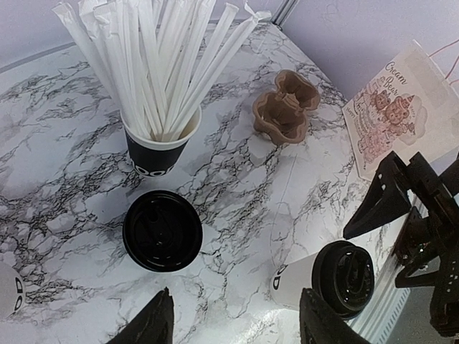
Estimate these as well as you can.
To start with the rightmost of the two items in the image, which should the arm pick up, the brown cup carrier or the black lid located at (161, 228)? the brown cup carrier
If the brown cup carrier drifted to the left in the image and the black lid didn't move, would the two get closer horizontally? yes
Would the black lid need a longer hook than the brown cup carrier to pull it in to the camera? no
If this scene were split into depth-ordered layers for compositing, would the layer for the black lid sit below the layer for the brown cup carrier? no
